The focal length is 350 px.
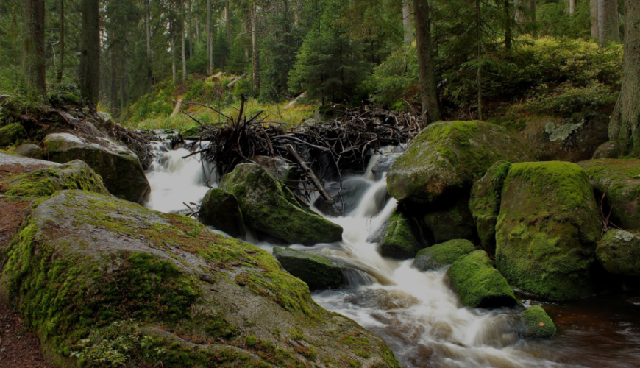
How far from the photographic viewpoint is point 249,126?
32.0 feet

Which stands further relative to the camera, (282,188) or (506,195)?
(282,188)

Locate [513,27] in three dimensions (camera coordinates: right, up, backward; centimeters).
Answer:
(583, 472, -1045)

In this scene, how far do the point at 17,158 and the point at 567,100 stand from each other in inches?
442

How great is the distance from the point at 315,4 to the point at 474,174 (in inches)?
760

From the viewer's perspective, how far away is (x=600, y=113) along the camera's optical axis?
8.16 m

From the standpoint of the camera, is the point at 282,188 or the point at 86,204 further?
the point at 282,188

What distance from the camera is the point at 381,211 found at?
771 cm

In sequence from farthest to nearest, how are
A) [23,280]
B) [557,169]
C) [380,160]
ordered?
[380,160]
[557,169]
[23,280]

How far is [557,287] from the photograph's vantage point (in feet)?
14.7

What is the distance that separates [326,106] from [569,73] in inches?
340

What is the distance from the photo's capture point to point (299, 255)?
5.05 m

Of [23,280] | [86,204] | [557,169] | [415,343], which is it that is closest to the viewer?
[23,280]

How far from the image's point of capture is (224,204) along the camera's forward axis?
20.2 feet

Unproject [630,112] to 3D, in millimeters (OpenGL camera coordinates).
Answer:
(6057, 1401, -6766)

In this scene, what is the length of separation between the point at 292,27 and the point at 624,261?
21846mm

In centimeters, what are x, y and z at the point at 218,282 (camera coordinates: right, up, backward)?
(-67, -65, -229)

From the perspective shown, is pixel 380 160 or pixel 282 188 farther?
pixel 380 160

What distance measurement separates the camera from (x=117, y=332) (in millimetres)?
1749

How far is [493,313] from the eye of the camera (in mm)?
4137

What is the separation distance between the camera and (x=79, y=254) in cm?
201

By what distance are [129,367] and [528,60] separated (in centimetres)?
1220

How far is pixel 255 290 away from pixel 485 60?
9762 mm
